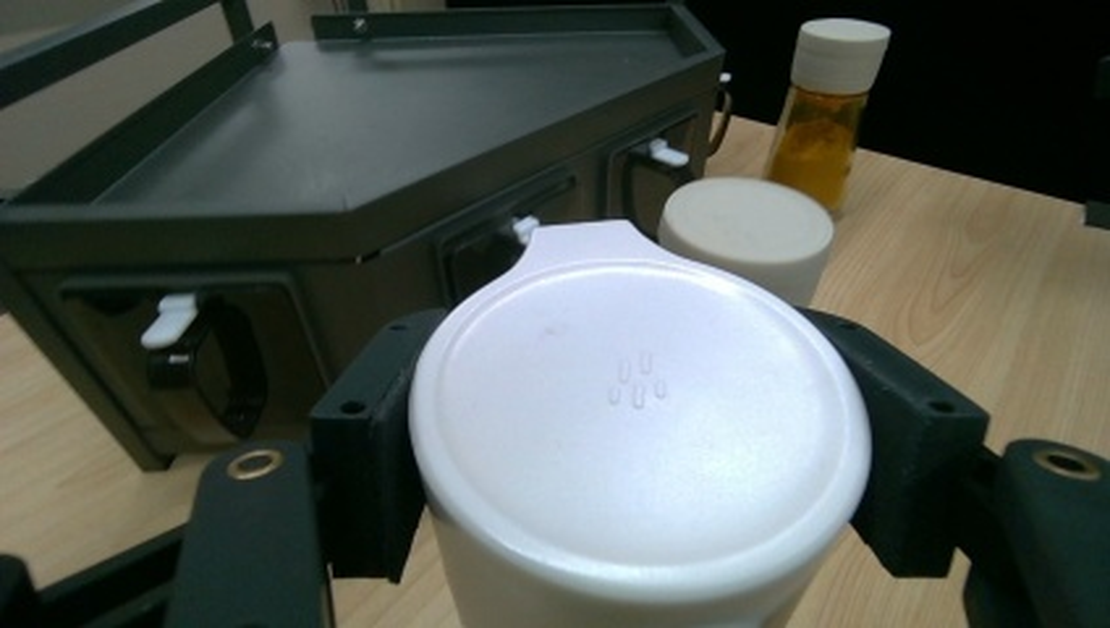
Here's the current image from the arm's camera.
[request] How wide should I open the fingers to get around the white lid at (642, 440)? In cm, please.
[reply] 5.6 cm
